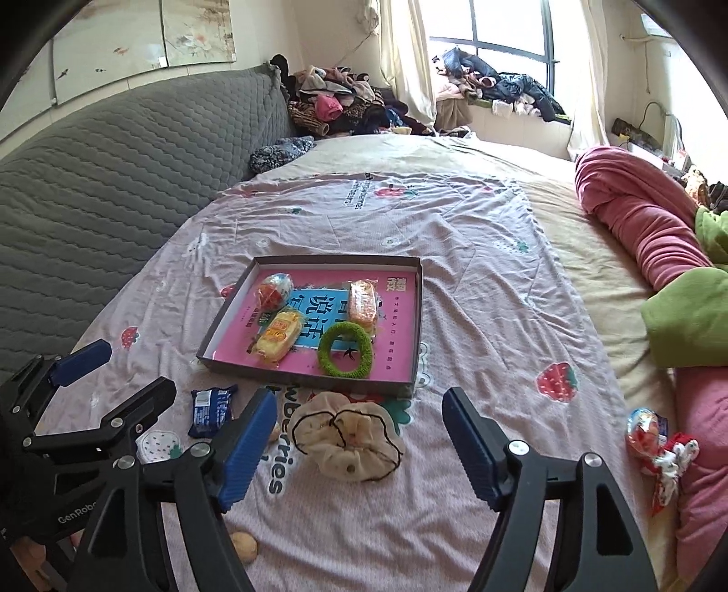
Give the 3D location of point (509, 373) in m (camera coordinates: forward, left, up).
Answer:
(0.313, -0.187, -0.069)

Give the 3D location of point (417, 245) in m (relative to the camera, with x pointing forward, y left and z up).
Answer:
(0.497, -0.105, 0.135)

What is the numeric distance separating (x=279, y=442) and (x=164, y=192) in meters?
0.897

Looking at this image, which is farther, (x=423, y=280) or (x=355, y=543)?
(x=423, y=280)

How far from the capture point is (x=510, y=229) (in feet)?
1.725

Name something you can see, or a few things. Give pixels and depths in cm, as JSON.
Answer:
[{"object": "tray", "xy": [314, 380], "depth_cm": 32.5}]

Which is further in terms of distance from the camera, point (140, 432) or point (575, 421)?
point (575, 421)

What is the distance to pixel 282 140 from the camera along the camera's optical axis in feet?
4.081

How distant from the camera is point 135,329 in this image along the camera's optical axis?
436 mm

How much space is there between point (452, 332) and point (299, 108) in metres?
1.779

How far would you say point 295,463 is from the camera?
269mm

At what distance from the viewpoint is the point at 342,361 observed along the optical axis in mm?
360

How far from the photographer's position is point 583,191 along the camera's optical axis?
546mm

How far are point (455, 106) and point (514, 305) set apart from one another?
244.4 centimetres

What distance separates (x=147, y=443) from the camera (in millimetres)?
275

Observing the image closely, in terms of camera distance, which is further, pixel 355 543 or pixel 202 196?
pixel 202 196

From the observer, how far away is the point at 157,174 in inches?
25.68

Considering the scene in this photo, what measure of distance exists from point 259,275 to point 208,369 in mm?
206
